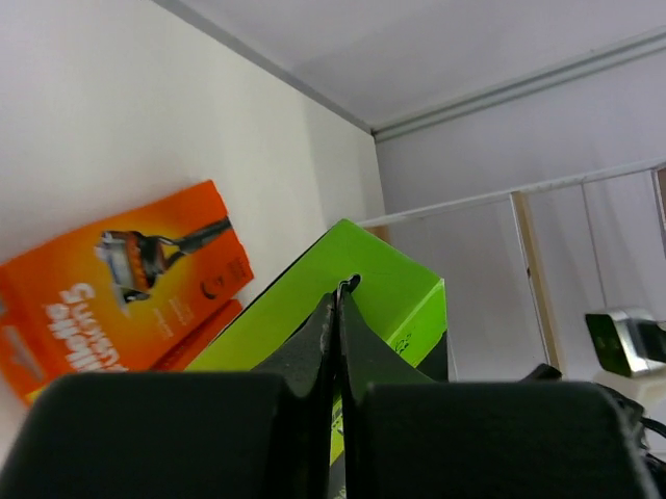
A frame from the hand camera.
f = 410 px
is pixel (180, 256) further away than 5 inches from cam
True or false? -> true
What's the camera's distance to pixel (368, 76)? Tell me briefly. -> In this image, the depth of pixel (368, 76) is roughly 24.2 inches.
Depth reading at pixel (41, 262)? Tell me briefly. -> From where the picture was taken, pixel (41, 262) is about 9.0 inches away.
Is pixel (328, 166) more distant from the camera than 20 inches? True or false? -> true
i need the depth for pixel (213, 125)
Tell me briefly. -> From the lens, pixel (213, 125) is about 15.9 inches away.
